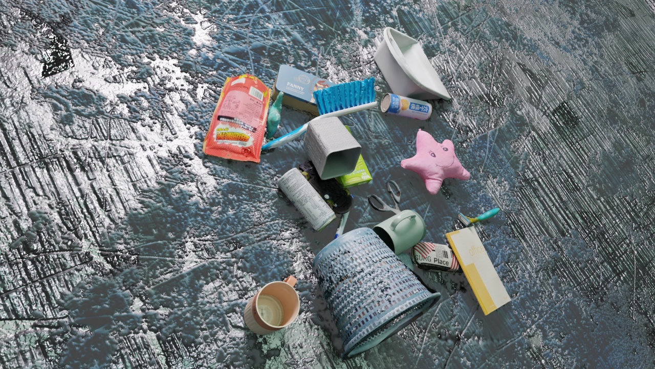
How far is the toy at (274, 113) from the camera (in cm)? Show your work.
Edge pixels: (278, 93), (271, 138)
Real span across the view: about 10.5 cm
Span in the image = sqrt((278 - 271)^2 + (138 - 93)^2) = 46 px
Focal length: about 470 px
Distance = focal length * real span / span in the image = 470 * 10.5 / 46 = 107.3 cm
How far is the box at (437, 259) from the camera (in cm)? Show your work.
Edge pixels: (412, 257), (457, 260)
Real span across the view: about 10.9 cm
Span in the image = sqrt((457 - 412)^2 + (260 - 257)^2) = 45 px
Distance = focal length * real span / span in the image = 470 * 10.9 / 45 = 113.8 cm
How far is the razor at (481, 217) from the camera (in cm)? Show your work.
Edge pixels: (457, 215), (500, 209)
Real span across the view: about 11.5 cm
Span in the image = sqrt((500 - 457)^2 + (215 - 209)^2) = 43 px
Distance = focal length * real span / span in the image = 470 * 11.5 / 43 = 125.7 cm
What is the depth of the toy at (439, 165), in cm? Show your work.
Edge pixels: (417, 130), (469, 178)
Real span across the view: about 18.4 cm
Span in the image = sqrt((469 - 417)^2 + (178 - 130)^2) = 71 px
Distance = focal length * real span / span in the image = 470 * 18.4 / 71 = 121.8 cm
